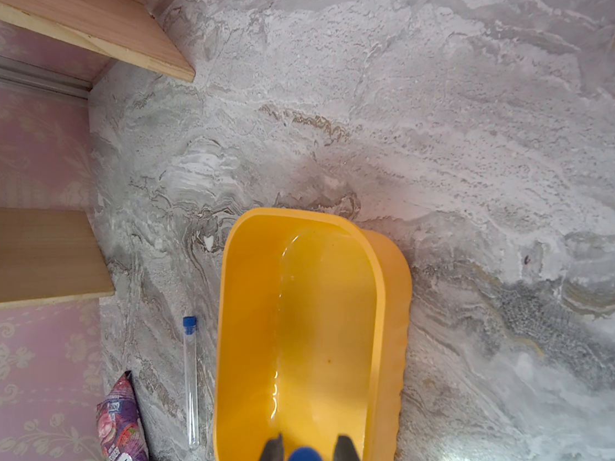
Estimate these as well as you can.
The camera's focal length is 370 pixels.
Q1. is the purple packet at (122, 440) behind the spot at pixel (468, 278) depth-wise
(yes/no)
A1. Yes

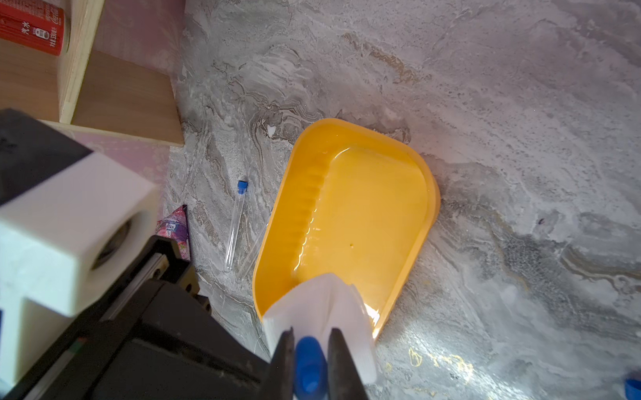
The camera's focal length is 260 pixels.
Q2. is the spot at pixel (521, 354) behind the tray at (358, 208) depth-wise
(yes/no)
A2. No

